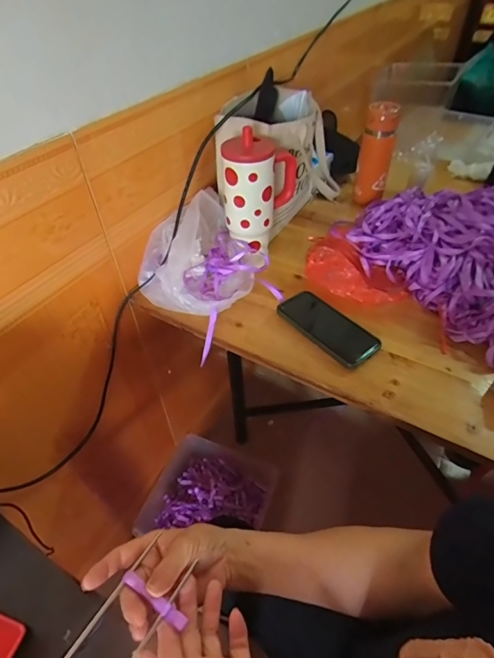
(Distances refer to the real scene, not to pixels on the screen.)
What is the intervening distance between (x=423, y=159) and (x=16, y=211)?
825mm

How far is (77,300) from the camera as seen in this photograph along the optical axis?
619 mm

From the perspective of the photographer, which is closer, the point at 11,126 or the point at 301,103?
the point at 11,126

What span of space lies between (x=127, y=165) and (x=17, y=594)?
22.75 inches

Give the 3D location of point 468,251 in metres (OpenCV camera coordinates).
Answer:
(0.351, -0.123, 0.609)

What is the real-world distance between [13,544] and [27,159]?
1.457 feet

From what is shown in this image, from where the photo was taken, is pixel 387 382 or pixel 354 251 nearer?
pixel 387 382

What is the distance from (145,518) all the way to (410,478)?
918 mm

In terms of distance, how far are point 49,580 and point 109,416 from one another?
0.40 meters

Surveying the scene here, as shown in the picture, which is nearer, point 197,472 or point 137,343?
point 137,343

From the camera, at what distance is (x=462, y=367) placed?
560 millimetres

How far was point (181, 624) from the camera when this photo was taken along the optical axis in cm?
33.8

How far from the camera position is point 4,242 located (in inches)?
18.94

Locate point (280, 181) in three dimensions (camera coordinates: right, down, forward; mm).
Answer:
(61, -272, 707)

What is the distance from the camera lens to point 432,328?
0.61 meters

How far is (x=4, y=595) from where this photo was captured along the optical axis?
0.39 metres

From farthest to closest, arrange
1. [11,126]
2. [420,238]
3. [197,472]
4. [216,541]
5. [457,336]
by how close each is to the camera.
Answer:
[197,472] → [420,238] → [457,336] → [11,126] → [216,541]

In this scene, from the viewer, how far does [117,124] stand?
569 mm

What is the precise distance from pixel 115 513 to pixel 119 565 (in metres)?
0.71

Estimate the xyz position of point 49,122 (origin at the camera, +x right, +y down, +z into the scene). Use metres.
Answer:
(-0.253, -0.264, 0.491)

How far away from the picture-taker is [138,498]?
1065mm

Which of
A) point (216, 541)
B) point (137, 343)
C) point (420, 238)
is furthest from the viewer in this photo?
point (137, 343)

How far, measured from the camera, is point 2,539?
41.4 cm
